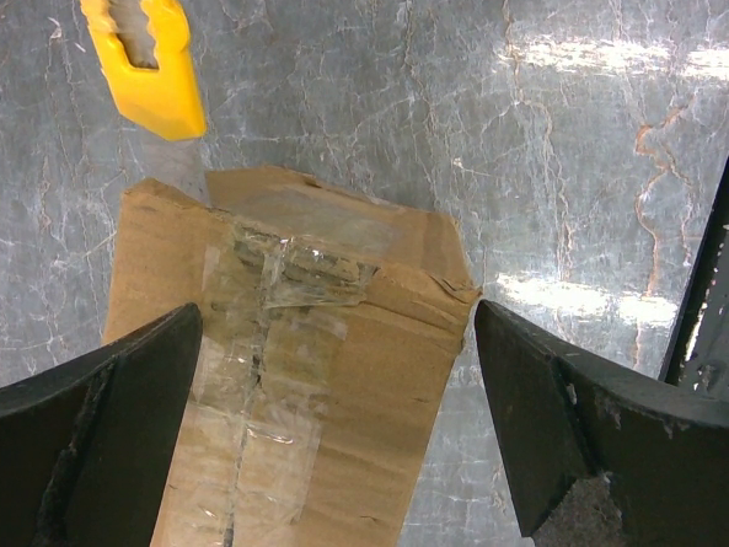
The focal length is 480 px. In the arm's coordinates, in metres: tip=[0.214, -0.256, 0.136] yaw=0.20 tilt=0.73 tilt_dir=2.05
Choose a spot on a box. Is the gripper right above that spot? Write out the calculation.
Box: at (333, 294)
Where the gripper would land: (343, 306)
Offset right in the image ≈ -0.003 m
Offset up in the image ≈ 0.005 m
Image right, in the arm's axes = (cos(yaw), sin(yaw)) = (cos(0.20), sin(0.20)) = (0.980, 0.199)
Image up, in the arm's axes = (-sin(yaw), cos(yaw)) = (-0.199, 0.980)
Move = offset right · image right + offset up · image up = -0.003 · (0.980, 0.199) + 0.005 · (-0.199, 0.980) = (-0.004, 0.004) m
Goal = tip + move = (0.214, -0.256) + (-0.004, 0.004) = (0.210, -0.252) m
Distance to move = √((-0.004)² + 0.004²) = 0.006 m
Lined up (within 0.02 m)? 0.006 < 0.02, so yes
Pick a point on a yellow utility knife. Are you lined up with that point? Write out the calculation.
Yellow utility knife: at (137, 23)
Where the gripper would land: (343, 306)
Offset right in the image ≈ -0.035 m
Offset up in the image ≈ 0.076 m
Image right, in the arm's axes = (cos(yaw), sin(yaw)) = (cos(0.20), sin(0.20)) = (0.980, 0.199)
Image up, in the arm's axes = (-sin(yaw), cos(yaw)) = (-0.199, 0.980)
Move = offset right · image right + offset up · image up = -0.035 · (0.980, 0.199) + 0.076 · (-0.199, 0.980) = (-0.049, 0.068) m
Goal = tip + move = (0.214, -0.256) + (-0.049, 0.068) = (0.165, -0.188) m
Distance to move = √((-0.049)² + 0.068²) = 0.084 m
Lined up (within 0.02 m)? 0.084 ≥ 0.02, so no
